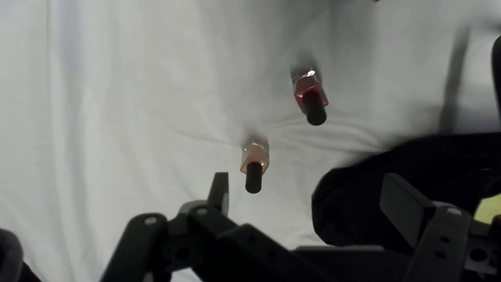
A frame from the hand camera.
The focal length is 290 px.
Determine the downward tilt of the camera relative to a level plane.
57 degrees

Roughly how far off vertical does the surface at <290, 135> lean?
90 degrees

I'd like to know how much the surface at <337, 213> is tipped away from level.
66 degrees

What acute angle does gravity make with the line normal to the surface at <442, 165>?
86 degrees

